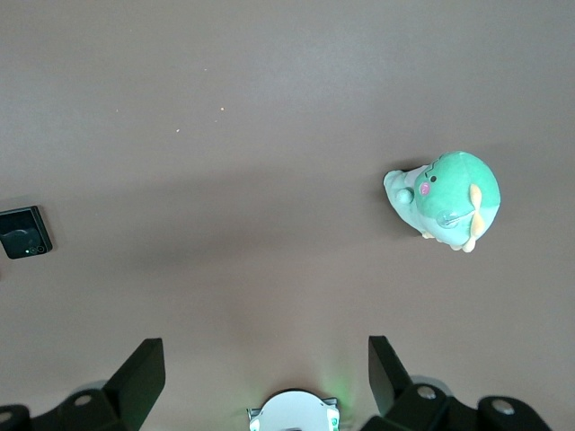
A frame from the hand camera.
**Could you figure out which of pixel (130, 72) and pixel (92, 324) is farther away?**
pixel (92, 324)

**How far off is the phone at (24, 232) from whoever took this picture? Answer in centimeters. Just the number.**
58.3

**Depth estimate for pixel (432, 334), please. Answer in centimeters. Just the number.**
68.7

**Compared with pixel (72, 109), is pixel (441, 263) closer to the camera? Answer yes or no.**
no

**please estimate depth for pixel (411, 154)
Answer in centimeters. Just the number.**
58.6

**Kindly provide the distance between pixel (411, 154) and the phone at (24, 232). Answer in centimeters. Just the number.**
66.7

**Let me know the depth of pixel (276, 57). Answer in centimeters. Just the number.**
53.6

